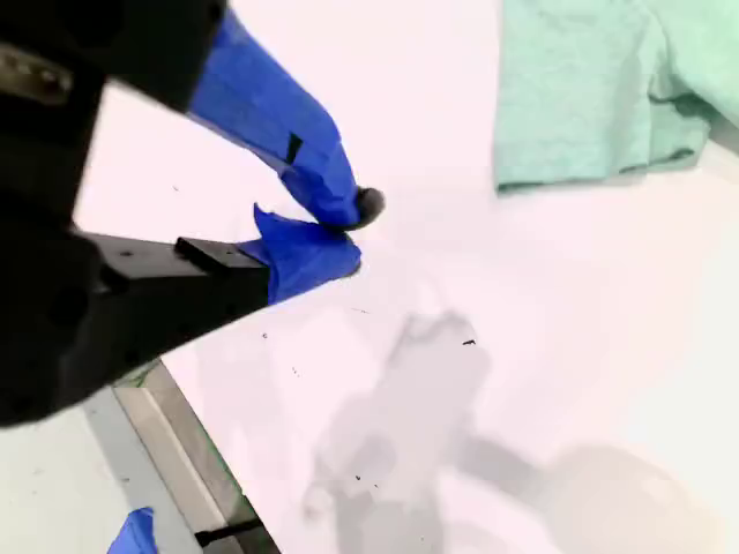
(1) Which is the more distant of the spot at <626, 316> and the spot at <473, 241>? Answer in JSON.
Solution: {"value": "spot at <473, 241>"}
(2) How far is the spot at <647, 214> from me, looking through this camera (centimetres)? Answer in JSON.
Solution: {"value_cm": 16.4}
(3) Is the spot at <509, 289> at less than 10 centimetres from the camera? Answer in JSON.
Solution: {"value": false}
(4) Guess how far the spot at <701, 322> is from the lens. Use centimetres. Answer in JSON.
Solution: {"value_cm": 14.9}
